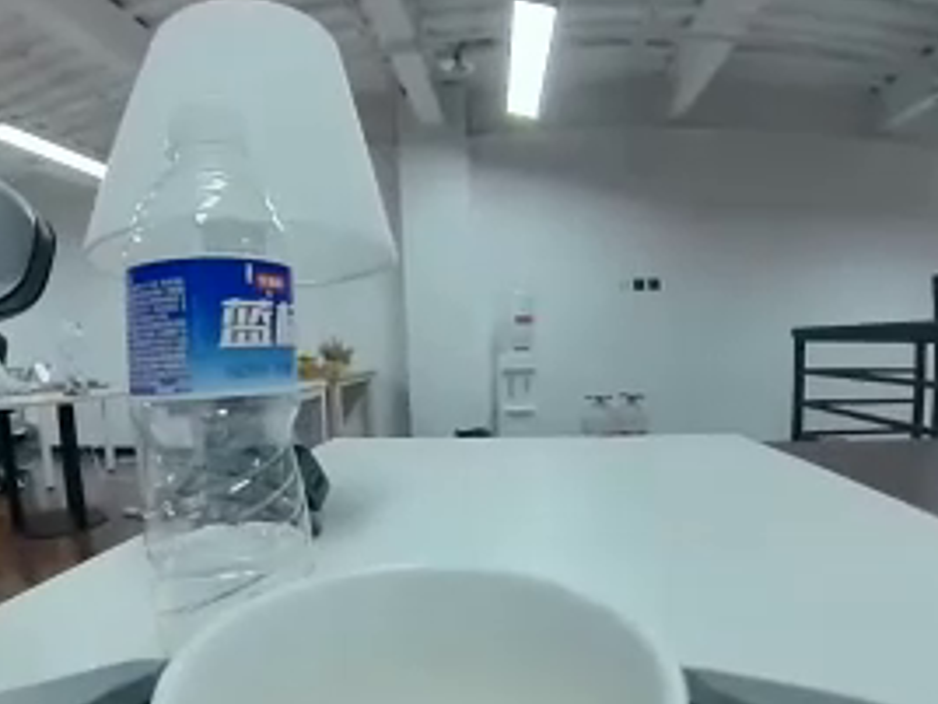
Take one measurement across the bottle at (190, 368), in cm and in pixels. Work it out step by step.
Physical size ≈ 5.7 cm
Edge pixels: (129, 373), (297, 361)
Size in the image = sqrt((297 - 129)^2 + (373 - 361)^2) = 168 px
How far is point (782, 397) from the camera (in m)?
3.541
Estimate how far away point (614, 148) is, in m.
3.502
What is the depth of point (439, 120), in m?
3.470
